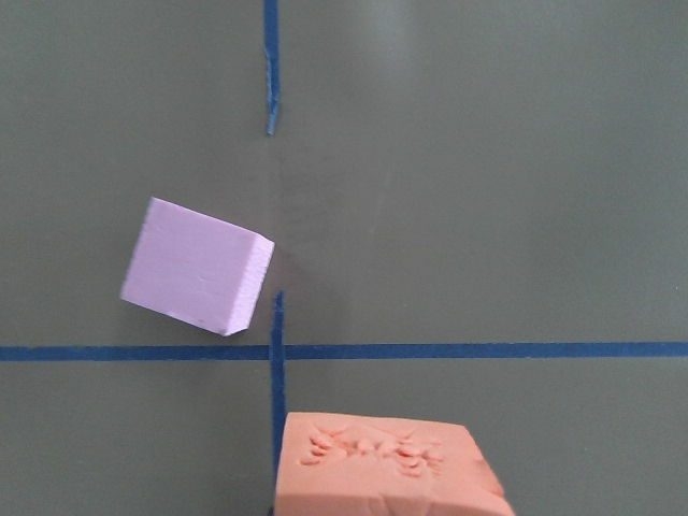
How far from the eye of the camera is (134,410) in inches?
13.16

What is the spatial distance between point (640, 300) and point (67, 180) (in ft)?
1.307

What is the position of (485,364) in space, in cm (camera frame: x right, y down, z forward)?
(9.5, 7.0, 33.4)

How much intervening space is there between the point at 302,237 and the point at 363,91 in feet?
0.357

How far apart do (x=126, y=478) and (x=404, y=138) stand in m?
0.296

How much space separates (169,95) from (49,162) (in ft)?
0.310

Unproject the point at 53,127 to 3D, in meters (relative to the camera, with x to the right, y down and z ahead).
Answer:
(-0.201, -0.092, 0.344)

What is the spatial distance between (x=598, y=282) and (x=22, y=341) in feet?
1.286

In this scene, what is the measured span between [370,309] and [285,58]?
18.2cm

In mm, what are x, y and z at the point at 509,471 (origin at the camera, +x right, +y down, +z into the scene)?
(109, 140, 330)

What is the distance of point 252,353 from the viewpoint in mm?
336

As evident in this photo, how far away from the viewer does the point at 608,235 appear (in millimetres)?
338

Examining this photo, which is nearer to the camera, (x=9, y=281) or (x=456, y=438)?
(x=456, y=438)

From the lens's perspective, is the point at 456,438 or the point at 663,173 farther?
the point at 663,173

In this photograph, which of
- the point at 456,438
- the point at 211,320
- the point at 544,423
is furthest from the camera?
the point at 544,423

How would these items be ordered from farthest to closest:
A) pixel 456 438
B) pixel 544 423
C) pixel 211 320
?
pixel 544 423 > pixel 211 320 > pixel 456 438

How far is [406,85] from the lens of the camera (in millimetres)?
343

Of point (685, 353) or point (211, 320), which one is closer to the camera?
point (211, 320)

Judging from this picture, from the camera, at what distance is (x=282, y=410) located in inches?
13.14

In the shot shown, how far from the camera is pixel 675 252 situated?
336 millimetres

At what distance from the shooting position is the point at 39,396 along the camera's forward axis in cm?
33.5

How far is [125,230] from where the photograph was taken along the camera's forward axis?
34.1cm

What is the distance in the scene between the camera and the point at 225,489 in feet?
1.087
